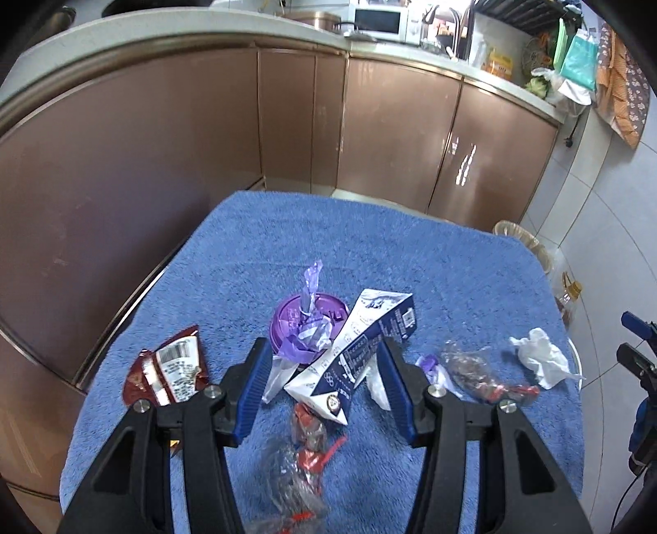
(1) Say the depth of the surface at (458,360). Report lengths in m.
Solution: 0.202 metres
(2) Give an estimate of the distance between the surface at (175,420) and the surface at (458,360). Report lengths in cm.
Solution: 22.4 centimetres
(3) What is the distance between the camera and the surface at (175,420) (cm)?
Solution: 6.3 centimetres
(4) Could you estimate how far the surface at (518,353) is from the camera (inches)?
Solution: 8.7 inches
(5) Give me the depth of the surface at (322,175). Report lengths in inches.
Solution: 37.0 inches
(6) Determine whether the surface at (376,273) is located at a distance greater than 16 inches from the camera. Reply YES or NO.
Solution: NO
